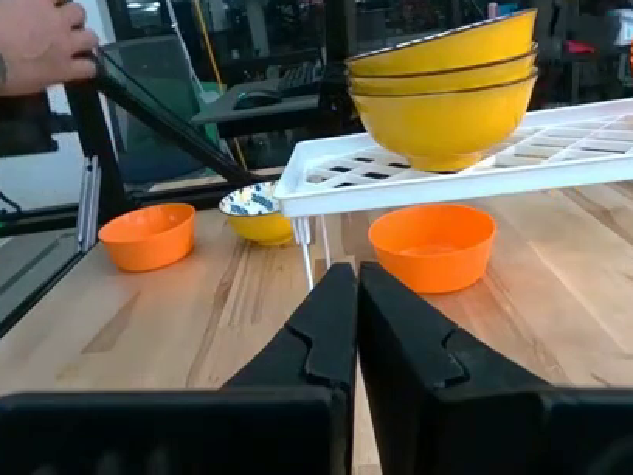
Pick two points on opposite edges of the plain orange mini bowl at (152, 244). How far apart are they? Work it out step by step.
Physical size: about 10.2 cm
Edges: (106, 248), (193, 229)
Size in pixels = sqrt((193 - 106)^2 + (248 - 229)^2) = 89 px
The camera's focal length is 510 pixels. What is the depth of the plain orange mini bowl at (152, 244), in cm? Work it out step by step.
Depth = focal length * physical size / size in pixels = 510 * 10.2 / 89 = 58.4 cm
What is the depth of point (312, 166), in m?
0.385
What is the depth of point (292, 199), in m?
0.303
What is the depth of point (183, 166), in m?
0.883
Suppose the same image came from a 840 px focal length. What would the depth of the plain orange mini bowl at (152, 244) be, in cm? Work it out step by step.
Depth = focal length * physical size / size in pixels = 840 * 10.2 / 89 = 96.3 cm
